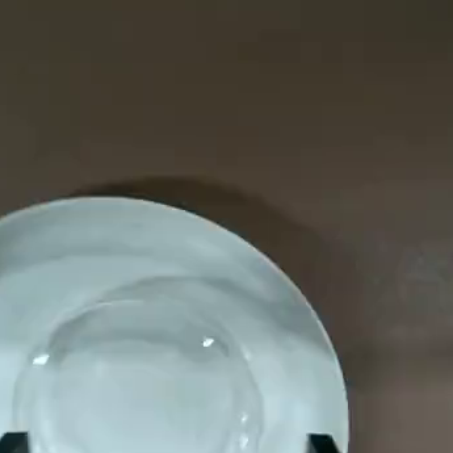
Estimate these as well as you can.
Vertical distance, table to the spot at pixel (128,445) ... 0 cm
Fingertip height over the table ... 6 cm
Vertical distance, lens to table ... 20 cm
